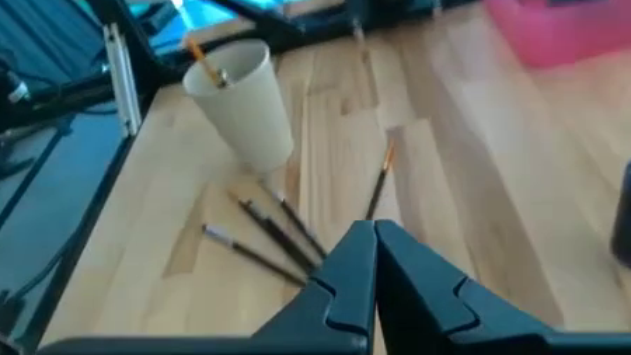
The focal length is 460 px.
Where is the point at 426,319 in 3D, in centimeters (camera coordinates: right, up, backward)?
(1.6, -2.0, -6.4)

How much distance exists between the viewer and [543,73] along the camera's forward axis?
43.8 centimetres

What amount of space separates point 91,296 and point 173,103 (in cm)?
29.8

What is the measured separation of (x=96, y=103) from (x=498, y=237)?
0.625 metres

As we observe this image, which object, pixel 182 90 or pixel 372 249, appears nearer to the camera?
pixel 372 249

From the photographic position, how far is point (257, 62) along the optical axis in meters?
0.430

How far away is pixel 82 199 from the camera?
80.71 inches

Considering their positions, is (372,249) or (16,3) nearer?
(372,249)

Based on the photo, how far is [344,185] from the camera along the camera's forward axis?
41.4 centimetres

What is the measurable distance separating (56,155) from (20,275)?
823mm

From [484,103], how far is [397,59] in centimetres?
14.0

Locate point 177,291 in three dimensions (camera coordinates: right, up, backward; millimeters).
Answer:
(-114, -94, -387)

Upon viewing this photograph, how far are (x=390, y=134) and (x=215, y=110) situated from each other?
16.8 cm

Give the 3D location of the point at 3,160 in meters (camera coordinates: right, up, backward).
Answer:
(-1.662, 0.092, -2.490)

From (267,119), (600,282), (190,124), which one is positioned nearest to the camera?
(600,282)

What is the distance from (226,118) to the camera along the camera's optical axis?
0.408 meters

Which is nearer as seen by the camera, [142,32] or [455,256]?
[455,256]

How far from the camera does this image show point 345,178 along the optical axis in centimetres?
41.9

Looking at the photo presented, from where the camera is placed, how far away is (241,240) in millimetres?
405

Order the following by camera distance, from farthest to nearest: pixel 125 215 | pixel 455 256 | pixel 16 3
1. pixel 16 3
2. pixel 125 215
3. pixel 455 256

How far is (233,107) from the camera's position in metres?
0.398

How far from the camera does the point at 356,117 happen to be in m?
0.480

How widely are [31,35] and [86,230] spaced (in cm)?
263.7
